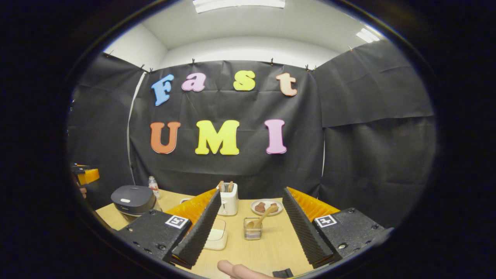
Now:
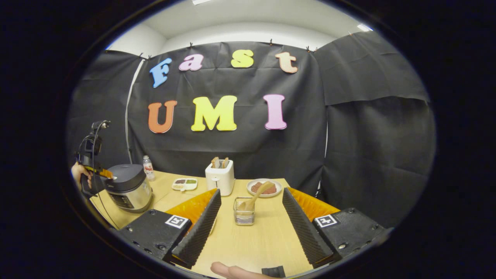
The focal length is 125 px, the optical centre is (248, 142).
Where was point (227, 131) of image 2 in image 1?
[230, 155]
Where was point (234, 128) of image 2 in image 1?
[236, 152]
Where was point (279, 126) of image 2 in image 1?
[279, 150]
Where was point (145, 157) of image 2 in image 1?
[151, 178]
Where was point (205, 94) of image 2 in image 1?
[209, 117]
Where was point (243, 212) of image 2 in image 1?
[252, 229]
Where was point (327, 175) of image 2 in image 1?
[324, 193]
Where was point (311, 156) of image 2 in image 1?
[309, 176]
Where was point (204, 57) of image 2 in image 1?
[207, 76]
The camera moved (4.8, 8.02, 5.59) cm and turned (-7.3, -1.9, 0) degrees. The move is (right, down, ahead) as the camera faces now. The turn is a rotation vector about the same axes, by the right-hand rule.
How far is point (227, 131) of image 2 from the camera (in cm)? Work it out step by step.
Same point in image 1: (230, 155)
Lens distortion: small
Without the rotation = (230, 155) rotated by (7.3, 1.9, 0) degrees = (234, 139)
Disparity in y = 139 - 131 = 8 px, too small to triangulate
Estimated depth ≈ 90.5 cm
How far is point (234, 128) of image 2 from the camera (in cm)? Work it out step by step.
Same point in image 1: (236, 152)
Lens distortion: small
Without the rotation = (236, 152) rotated by (7.3, 1.9, 0) degrees = (240, 136)
Disparity in y = 136 - 128 = 8 px, too small to triangulate
Estimated depth ≈ 90.7 cm
